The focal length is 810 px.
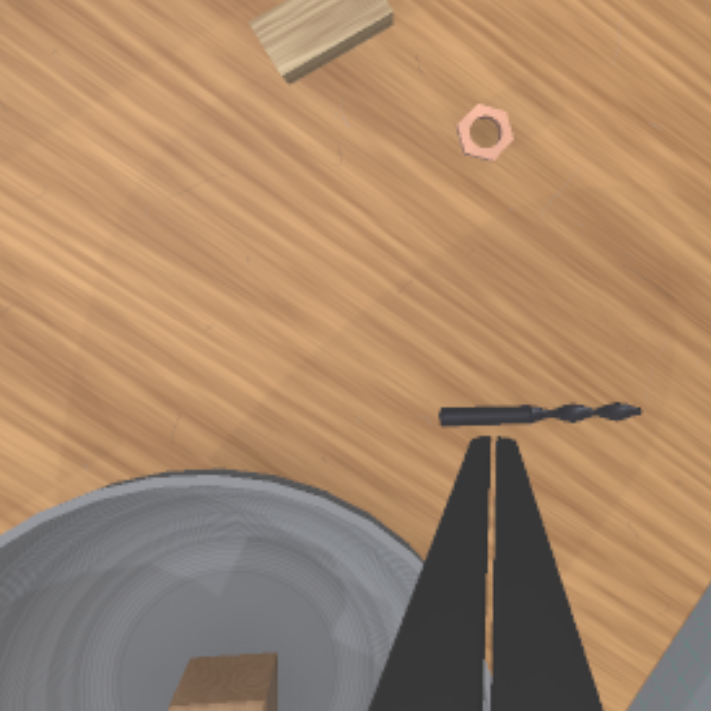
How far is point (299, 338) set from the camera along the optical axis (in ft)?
1.052

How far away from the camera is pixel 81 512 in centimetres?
29.0

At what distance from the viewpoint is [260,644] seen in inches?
13.30

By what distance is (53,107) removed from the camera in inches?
12.19

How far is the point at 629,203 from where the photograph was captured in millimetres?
305

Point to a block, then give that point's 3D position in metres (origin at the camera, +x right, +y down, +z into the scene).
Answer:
[323, 22], at (-0.012, -0.118, 0.278)

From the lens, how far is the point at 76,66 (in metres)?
0.306

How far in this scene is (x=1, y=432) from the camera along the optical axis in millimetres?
332

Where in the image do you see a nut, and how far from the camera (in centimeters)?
[496, 120], 29.3 centimeters
